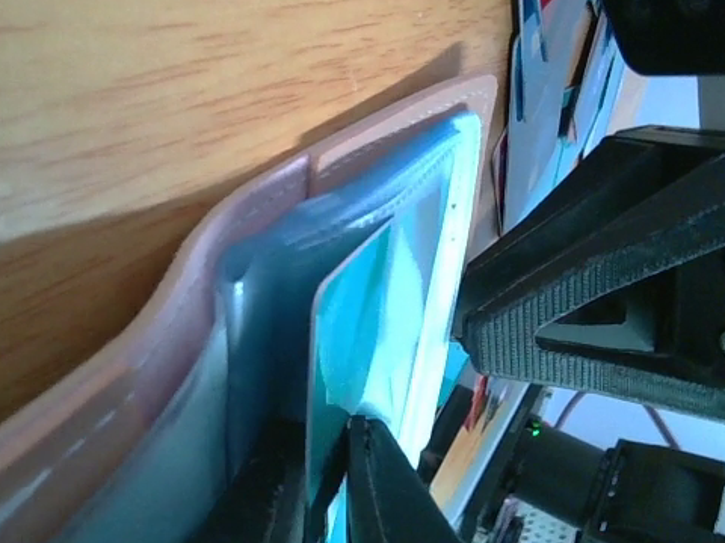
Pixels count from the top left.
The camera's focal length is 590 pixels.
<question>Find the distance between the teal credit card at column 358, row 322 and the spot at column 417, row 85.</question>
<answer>My estimate is 4.5 centimeters.</answer>
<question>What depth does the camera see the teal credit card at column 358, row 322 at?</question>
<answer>That's 9.6 centimeters.</answer>
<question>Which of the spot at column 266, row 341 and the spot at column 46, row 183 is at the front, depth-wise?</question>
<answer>The spot at column 46, row 183, by the look of it.</answer>
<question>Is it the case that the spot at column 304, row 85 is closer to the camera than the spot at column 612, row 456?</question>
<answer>Yes</answer>
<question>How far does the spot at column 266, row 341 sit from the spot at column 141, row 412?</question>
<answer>They're about 2.0 centimeters apart.</answer>
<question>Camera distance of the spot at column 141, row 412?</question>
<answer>Maybe 6.3 centimeters.</answer>
